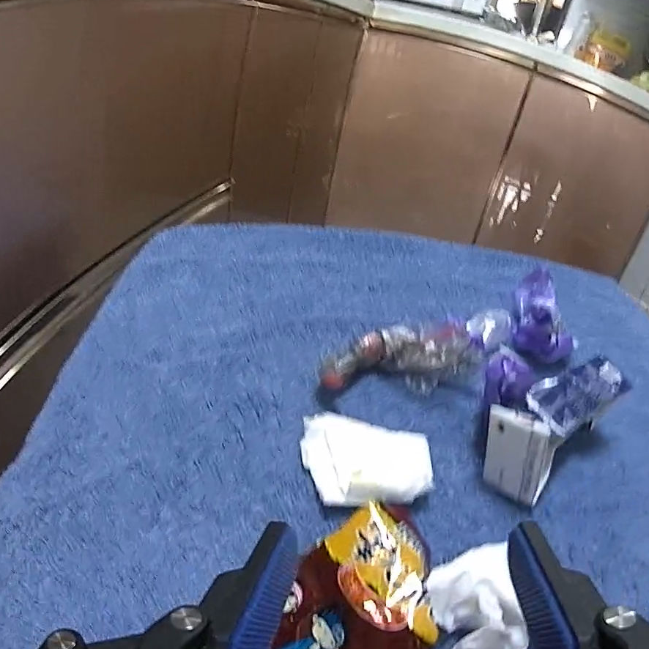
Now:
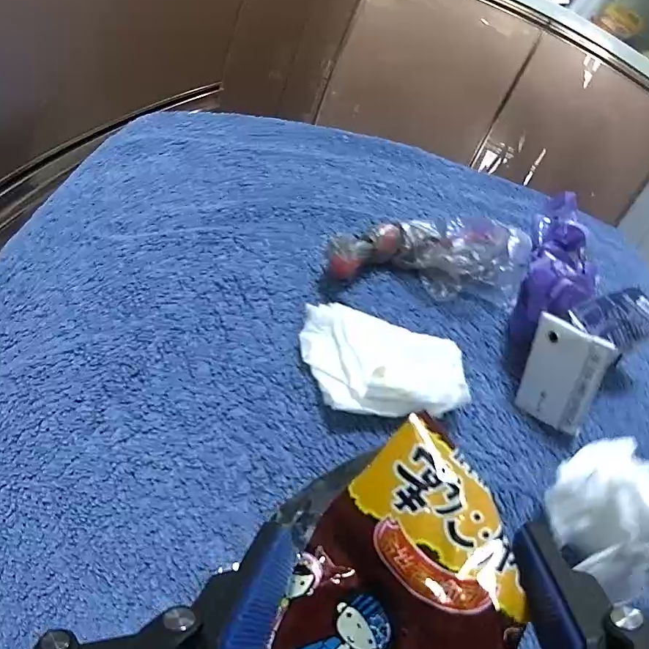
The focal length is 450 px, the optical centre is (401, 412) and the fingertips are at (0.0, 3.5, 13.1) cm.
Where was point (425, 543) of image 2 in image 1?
[370, 582]
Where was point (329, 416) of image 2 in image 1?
[323, 508]
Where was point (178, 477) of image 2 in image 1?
[215, 557]
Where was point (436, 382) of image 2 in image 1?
[403, 476]
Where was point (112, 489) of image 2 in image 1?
[169, 567]
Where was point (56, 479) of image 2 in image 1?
[129, 561]
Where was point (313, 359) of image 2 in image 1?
[310, 463]
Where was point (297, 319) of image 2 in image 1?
[299, 429]
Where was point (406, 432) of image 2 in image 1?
[366, 511]
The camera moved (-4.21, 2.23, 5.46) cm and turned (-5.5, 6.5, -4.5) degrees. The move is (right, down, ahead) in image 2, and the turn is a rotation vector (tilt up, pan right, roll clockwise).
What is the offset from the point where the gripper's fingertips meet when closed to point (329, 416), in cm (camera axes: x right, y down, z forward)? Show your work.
Match in image 1: (323, 508)
Lens distortion: small
Corrected for the turn = (323, 508) rotated by (5.5, -6.5, 4.5) degrees = (265, 457)
Disparity in x = 265 - 329 = -64 px
Pixels from centre = 265 - 401 = -136 px
Depth = (focal length * move right - pixels from centre * move ahead) / disparity = (450 * (-4.21) - (-136) * 5.46) / (-64) = (-1894.5 - (-742.56)) / (-64) = -1151.94 / (-64) = 18.0 cm
Right of the camera = (x - centre x) * depth / focal length = (329 - 401) * 18.0 / 450 = -2.9 cm
Down from the camera = (y - centre y) * depth / focal length = (416 - 412) * 18.0 / 450 = 0.2 cm
From the fingertips = (right, down, depth) - fingertips = (-2.9, 0.2, 18.0) - (0.0, 3.5, 13.1) = (-2.9, -3.3, 4.9) cm
Between the fingers? no
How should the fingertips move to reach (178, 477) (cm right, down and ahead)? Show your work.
Match in image 1: (215, 557)
Lens distortion: too large to triangulate
Depth: about 13.8 cm
Right of the camera: about -7.6 cm
Down from the camera: about 2.2 cm
From the fingertips = (right, down, depth) - fingertips = (-7.6, 2.2, 13.8) - (0.0, 3.5, 13.1) = (-7.6, -1.3, 0.7) cm
Between the fingers? no
